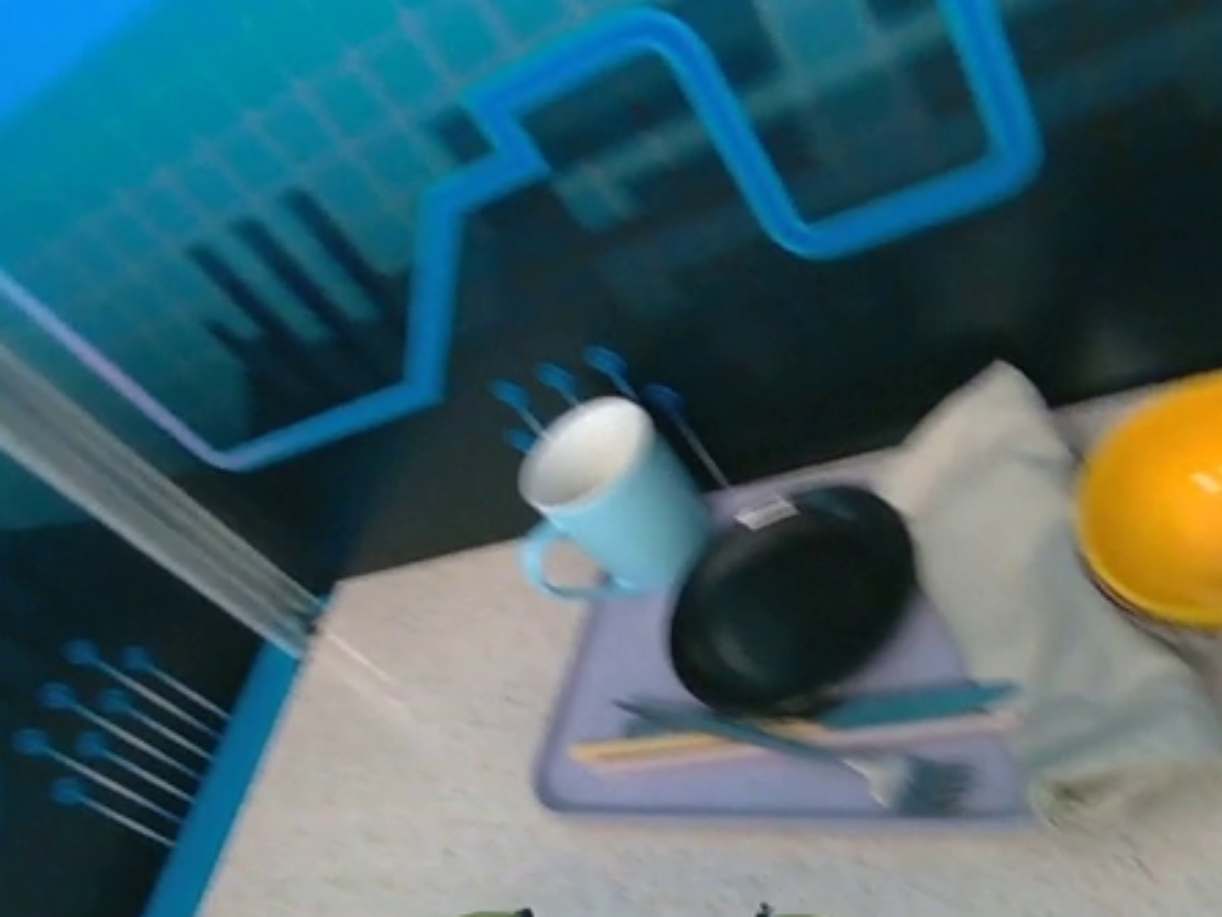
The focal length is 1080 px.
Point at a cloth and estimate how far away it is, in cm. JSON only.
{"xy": [1041, 593], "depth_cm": 49.6}
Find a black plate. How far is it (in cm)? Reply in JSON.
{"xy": [794, 593], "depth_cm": 60.3}
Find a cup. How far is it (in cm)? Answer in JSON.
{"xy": [606, 491], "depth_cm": 59.4}
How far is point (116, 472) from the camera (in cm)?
81.0
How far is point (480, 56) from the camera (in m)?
0.507
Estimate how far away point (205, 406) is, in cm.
75.6
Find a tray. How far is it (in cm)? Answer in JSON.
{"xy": [582, 777], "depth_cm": 61.9}
